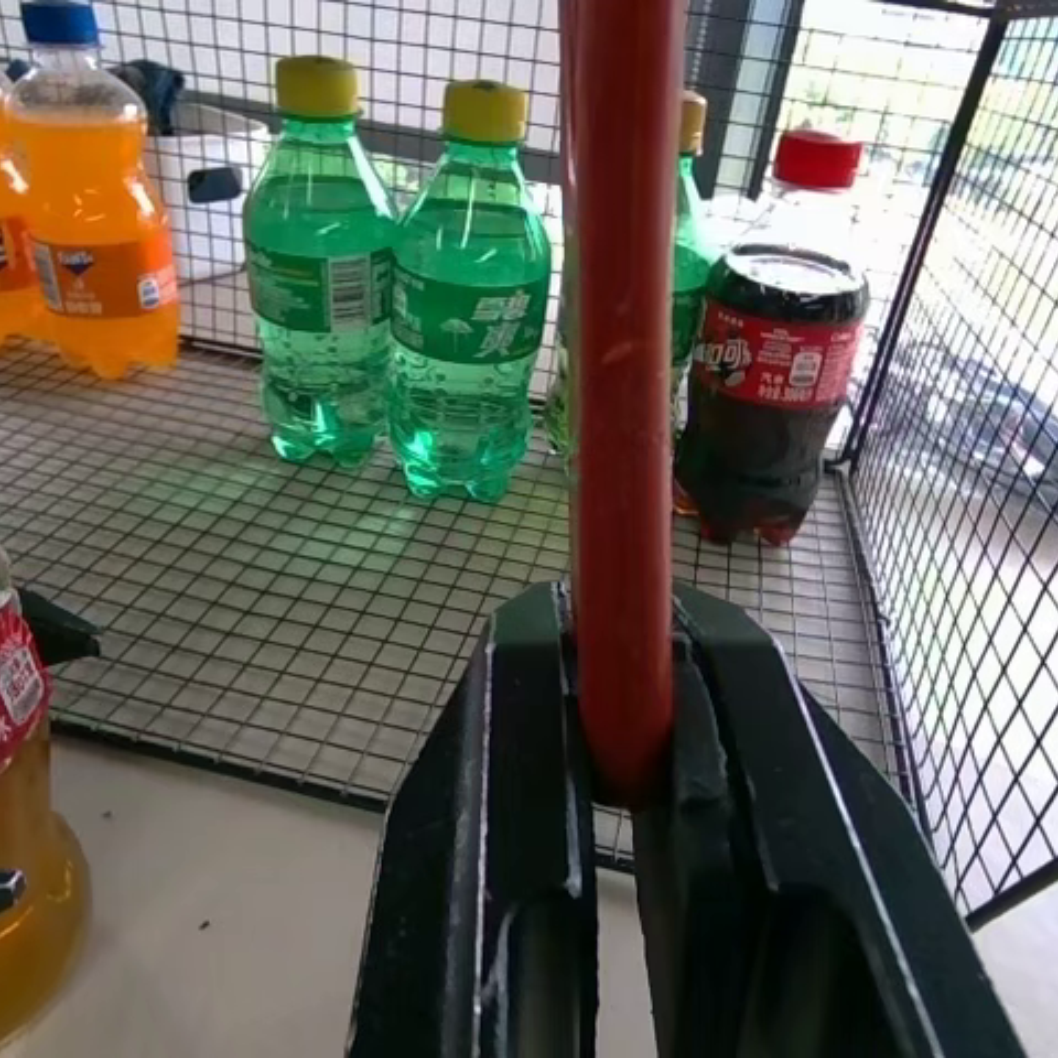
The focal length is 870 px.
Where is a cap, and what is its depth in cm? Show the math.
Position in the image: (816, 159)
Edge pixels: (777, 150), (856, 170)
Apparent size = √((856 - 777)² + (170 - 150)²) = 81 px
Physical size ≈ 2.8 cm
Distance = focal length · physical size / apparent size = 870 · 2.8 / 81 = 30.1 cm
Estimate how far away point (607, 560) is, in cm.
6.6
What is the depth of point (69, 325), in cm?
40.0
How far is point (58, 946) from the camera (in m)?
0.192
